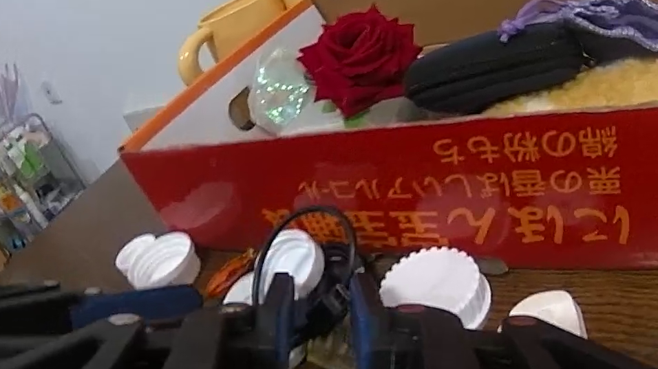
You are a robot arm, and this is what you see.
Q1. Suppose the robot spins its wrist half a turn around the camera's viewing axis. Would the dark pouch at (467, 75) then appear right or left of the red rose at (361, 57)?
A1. left

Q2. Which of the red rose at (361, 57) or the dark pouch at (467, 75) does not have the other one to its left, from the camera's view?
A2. the red rose

